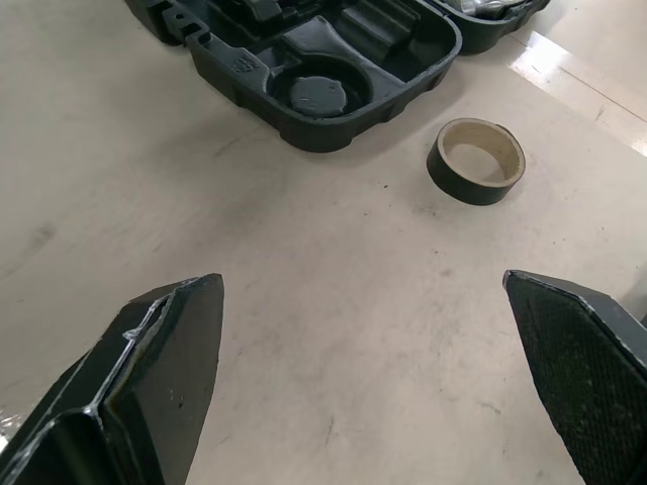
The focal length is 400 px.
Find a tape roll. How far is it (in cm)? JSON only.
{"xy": [472, 189], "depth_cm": 22.0}
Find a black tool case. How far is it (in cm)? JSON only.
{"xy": [327, 70], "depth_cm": 24.4}
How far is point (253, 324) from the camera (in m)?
0.185
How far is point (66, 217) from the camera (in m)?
0.203
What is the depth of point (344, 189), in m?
0.225
